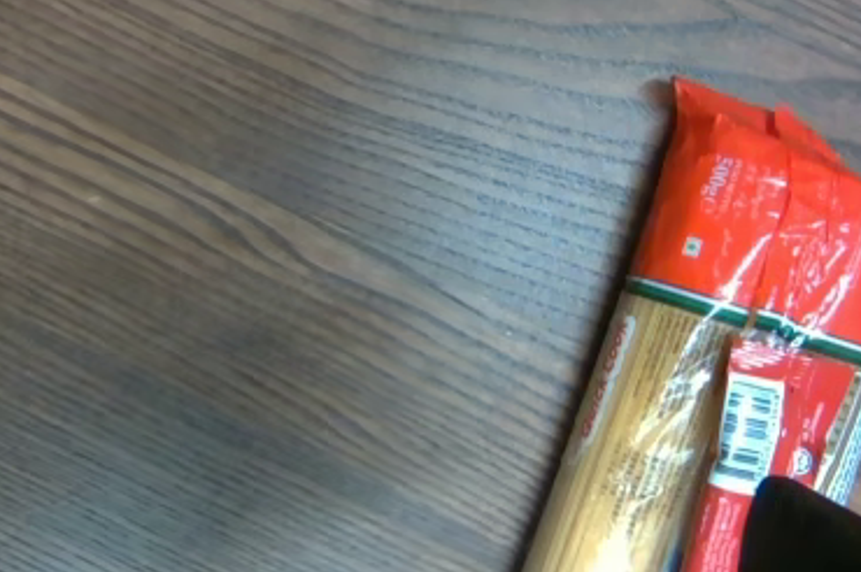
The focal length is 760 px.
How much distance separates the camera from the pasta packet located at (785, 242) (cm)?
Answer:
21.5 centimetres
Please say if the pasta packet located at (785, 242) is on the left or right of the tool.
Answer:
right
